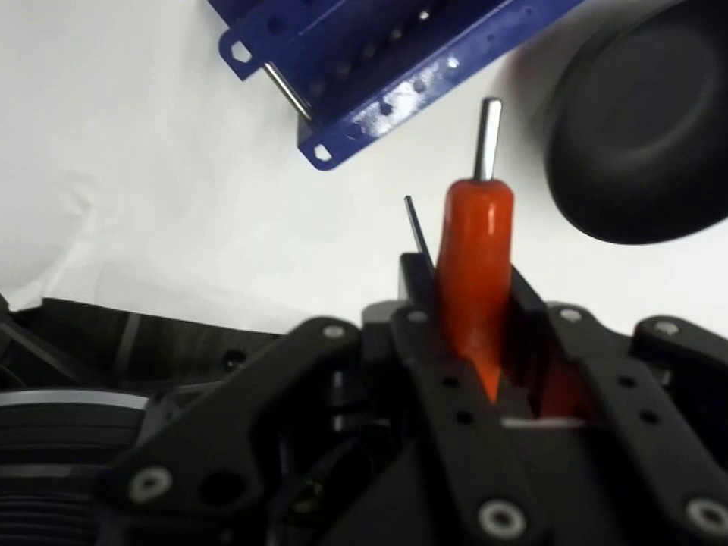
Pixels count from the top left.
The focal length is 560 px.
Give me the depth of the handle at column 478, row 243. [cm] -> 13.6 centimetres
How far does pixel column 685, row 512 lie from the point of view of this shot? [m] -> 0.068 metres
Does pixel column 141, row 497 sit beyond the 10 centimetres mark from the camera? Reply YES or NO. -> NO
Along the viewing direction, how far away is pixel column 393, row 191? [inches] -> 17.1 inches
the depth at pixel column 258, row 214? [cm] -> 43.4 centimetres
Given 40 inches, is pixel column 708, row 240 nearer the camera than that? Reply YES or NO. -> YES
